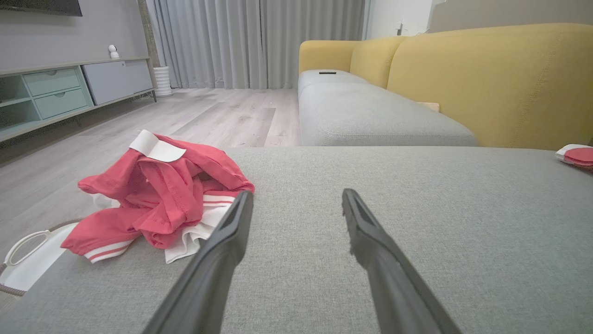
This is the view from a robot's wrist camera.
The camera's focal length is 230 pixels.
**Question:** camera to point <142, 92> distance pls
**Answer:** Approximately 250 cm.

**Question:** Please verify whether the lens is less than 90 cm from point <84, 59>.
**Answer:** No.

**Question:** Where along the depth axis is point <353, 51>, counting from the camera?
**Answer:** Approximately 265 cm.

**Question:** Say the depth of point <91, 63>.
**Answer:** Approximately 177 cm.

